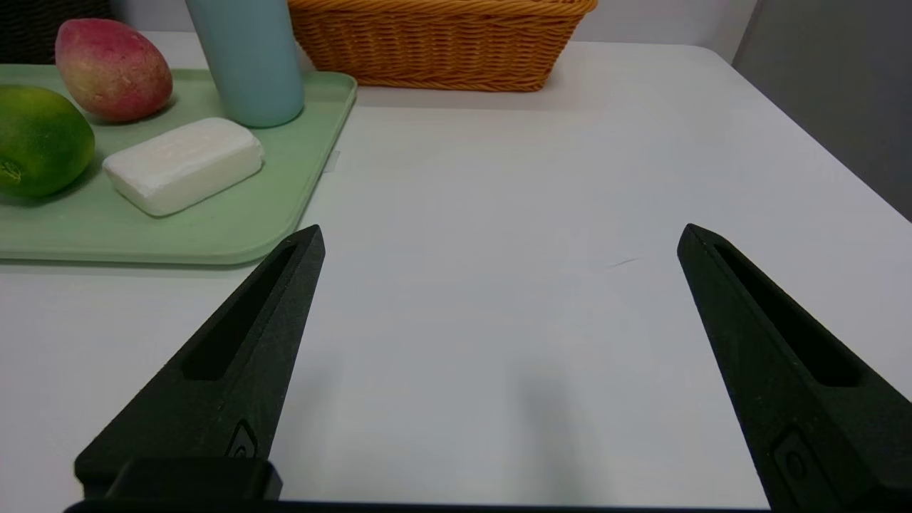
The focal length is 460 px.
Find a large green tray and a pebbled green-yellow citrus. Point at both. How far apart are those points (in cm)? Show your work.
Large green tray: pixel (83, 225), depth ≈ 27.9 cm
Pebbled green-yellow citrus: pixel (45, 130), depth ≈ 27.9 cm
Difference across the image ≈ 6.2 cm
Depth difference = 27.9 − 27.9 = 0.0 cm
Distance = √(difference across the image² + depth difference²) = √(6.2² + 0.0²) = 6.2 cm
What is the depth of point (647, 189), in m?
0.33
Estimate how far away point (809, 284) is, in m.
0.26
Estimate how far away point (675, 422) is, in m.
0.19
